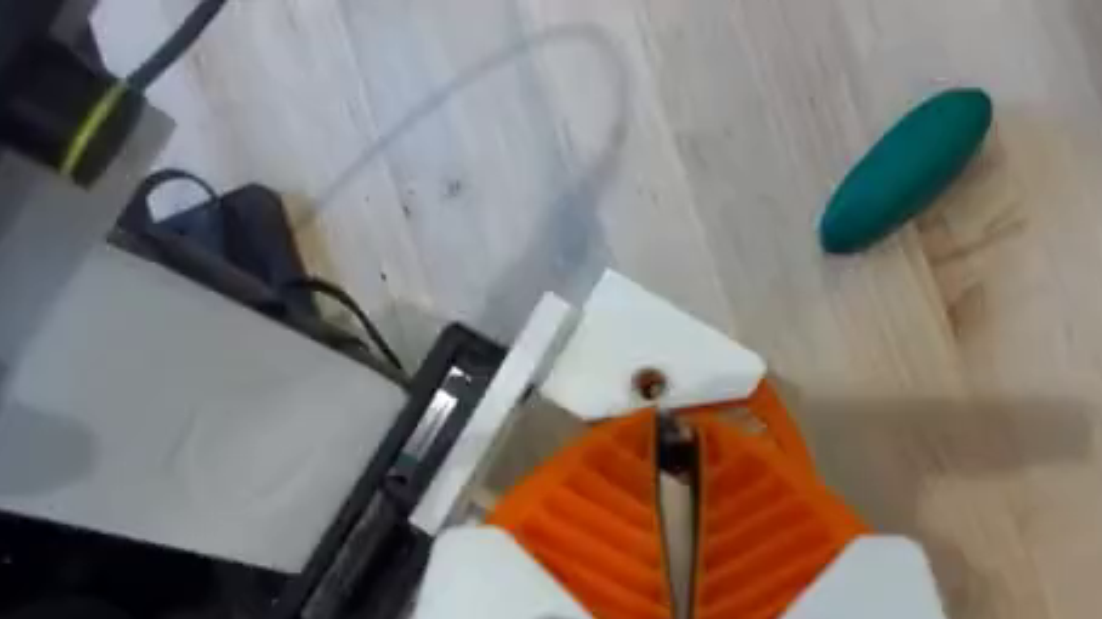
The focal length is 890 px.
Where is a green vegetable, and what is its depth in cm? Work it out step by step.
Location: (906, 166)
Edges: (824, 251), (984, 92)
Span in pixels = √((984 − 824)² + (251 − 92)²) = 226 px
True span ≈ 9.3 cm
Distance = focal length × true span / span in pixels = 890 × 9.3 / 226 = 36.6 cm
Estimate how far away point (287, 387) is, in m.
0.220
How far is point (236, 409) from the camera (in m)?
0.211
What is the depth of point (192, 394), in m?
0.201
